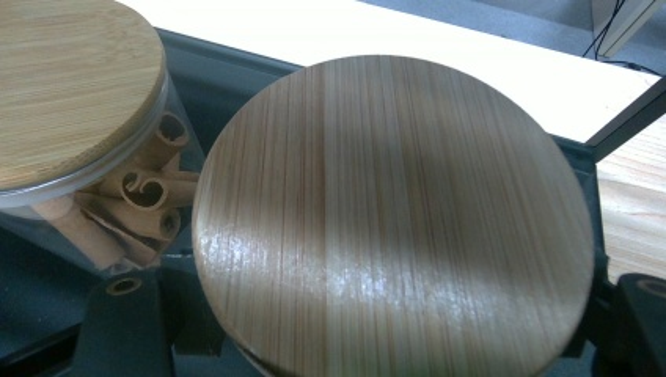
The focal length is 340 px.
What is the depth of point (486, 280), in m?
0.049
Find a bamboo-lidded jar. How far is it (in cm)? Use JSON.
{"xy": [102, 156], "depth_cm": 8.0}
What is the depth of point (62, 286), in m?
0.144
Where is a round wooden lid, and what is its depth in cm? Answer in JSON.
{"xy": [395, 233], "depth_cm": 5.2}
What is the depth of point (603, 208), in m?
0.197
